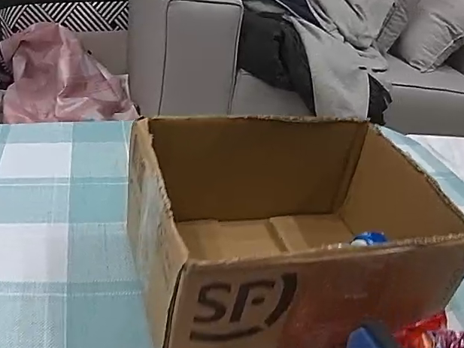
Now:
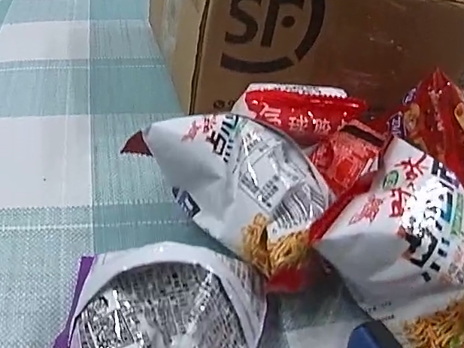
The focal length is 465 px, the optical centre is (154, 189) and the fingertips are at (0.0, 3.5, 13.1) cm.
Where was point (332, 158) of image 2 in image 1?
out of view
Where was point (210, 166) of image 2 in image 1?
out of view
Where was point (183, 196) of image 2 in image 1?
out of view
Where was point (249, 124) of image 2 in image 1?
out of view
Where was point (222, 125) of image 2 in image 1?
out of view
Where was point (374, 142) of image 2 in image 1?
out of view
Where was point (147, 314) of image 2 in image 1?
out of view
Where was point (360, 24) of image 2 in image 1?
[334, 288]
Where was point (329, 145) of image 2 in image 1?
out of view
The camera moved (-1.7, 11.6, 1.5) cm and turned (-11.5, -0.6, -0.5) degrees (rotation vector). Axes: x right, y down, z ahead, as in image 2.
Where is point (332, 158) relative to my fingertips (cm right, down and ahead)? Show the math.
Match in image 1: out of view, so can't triangulate
Depth by eye: about 27.5 cm
Right of the camera: about 11.1 cm
Down from the camera: about -1.9 cm
Offset = (right, down, depth) - fingertips = (11.1, -1.9, 27.5) - (0.0, 3.5, 13.1) = (11.1, -5.4, 14.4) cm
Is that point where the fingertips would close? no
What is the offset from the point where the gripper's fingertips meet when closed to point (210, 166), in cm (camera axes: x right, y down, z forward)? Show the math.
Match in image 1: out of view, so can't triangulate
Depth by eye: about 21.3 cm
Right of the camera = (x - centre x) * depth / focal length = (210 - 154) * 21.3 / 465 = 2.6 cm
Down from the camera = (y - centre y) * depth / focal length = (166 - 189) * 21.3 / 465 = -1.1 cm
Offset = (right, down, depth) - fingertips = (2.6, -1.1, 21.3) - (0.0, 3.5, 13.1) = (2.6, -4.6, 8.2) cm
Is that point where the fingertips would close? no
